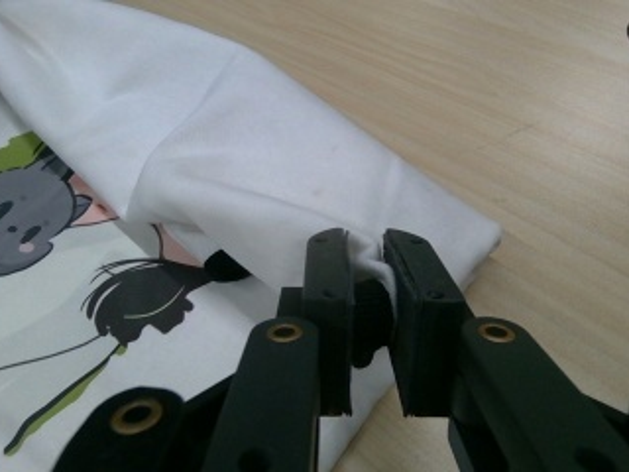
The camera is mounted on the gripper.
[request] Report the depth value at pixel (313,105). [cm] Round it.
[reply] About 17 centimetres.
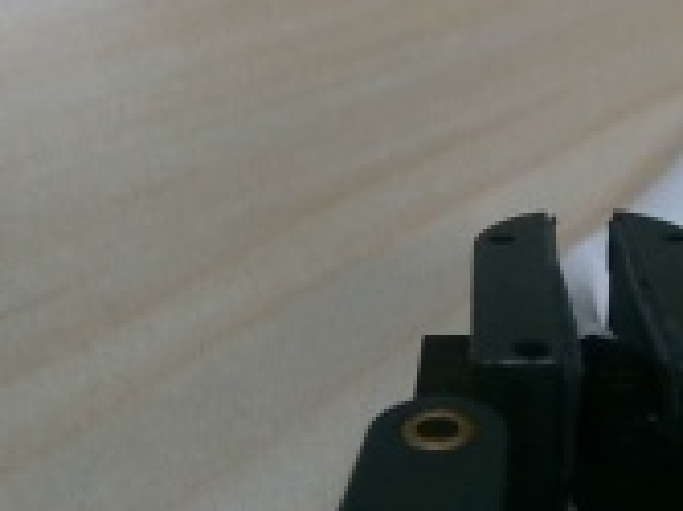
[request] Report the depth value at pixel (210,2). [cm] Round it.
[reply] About 15 centimetres.
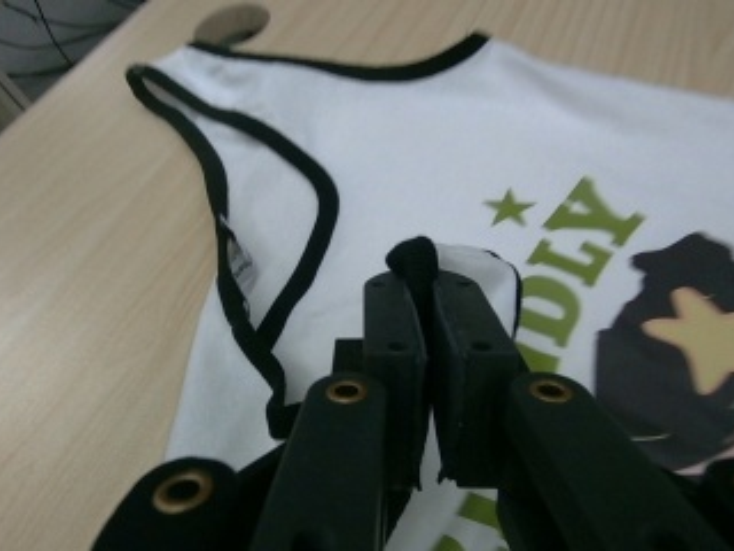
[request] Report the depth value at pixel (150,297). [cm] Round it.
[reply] About 20 centimetres.
